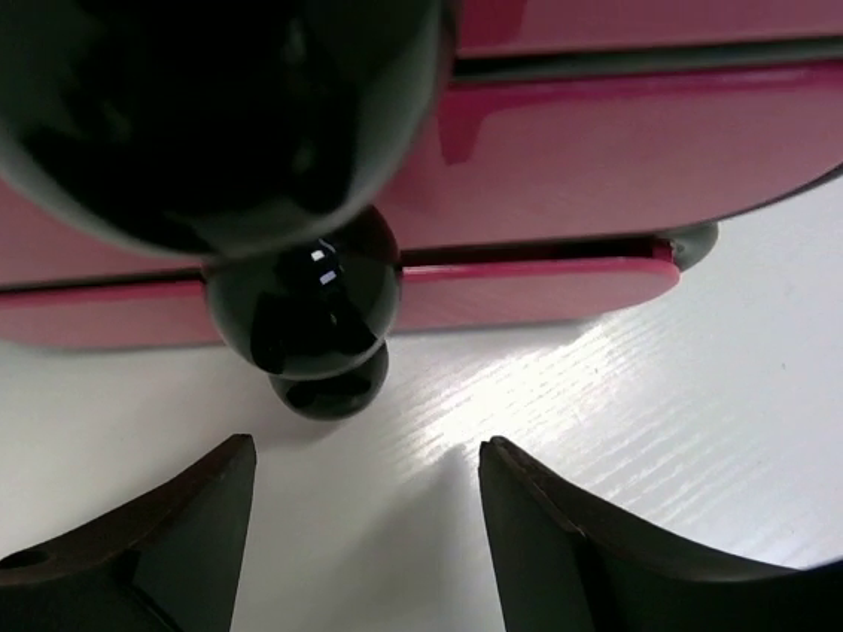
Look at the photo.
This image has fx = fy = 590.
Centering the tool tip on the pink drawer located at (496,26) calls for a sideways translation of 1.5 cm to the right.
